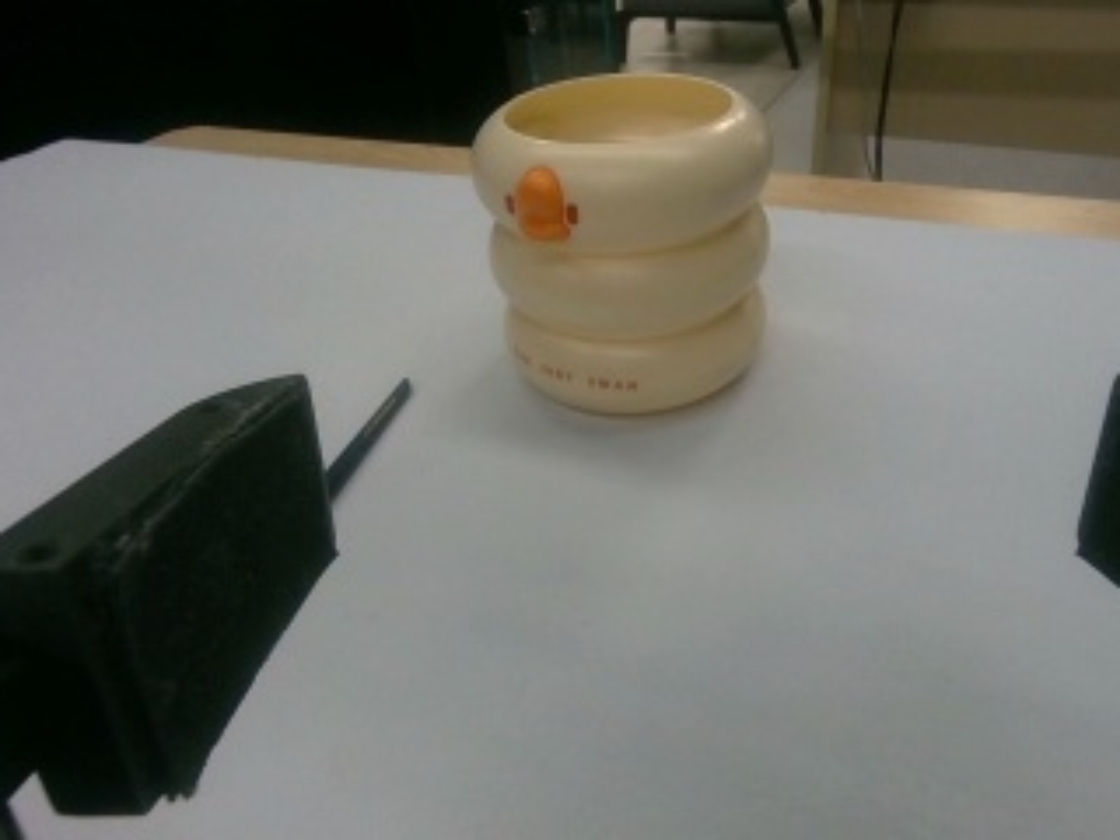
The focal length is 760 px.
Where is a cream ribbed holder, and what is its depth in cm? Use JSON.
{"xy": [617, 159], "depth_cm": 22.5}
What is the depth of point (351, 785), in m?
0.18
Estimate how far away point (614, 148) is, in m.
0.23
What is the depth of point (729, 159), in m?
0.23
